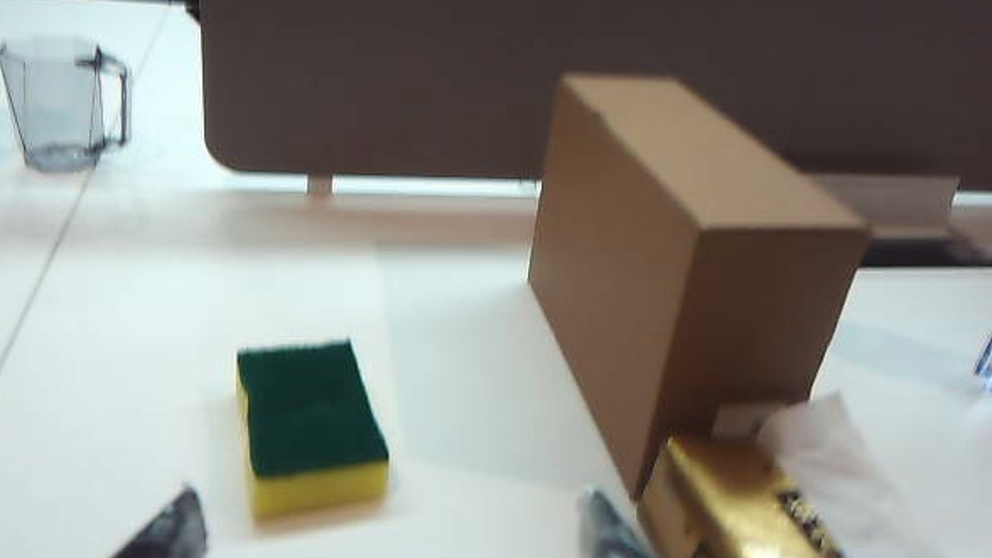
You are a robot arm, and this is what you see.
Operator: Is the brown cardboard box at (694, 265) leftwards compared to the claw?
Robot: No
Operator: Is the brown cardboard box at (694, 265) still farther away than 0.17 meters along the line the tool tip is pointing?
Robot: Yes
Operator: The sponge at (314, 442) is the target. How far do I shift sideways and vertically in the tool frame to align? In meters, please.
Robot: Left 0.073 meters / down 0.221 meters
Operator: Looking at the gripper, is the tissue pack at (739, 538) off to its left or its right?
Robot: Right
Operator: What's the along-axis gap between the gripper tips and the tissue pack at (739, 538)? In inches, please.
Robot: 6.6 inches
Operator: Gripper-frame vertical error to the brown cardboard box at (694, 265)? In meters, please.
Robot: Down 0.120 meters
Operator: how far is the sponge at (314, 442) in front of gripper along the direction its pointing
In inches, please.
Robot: 9.0 inches
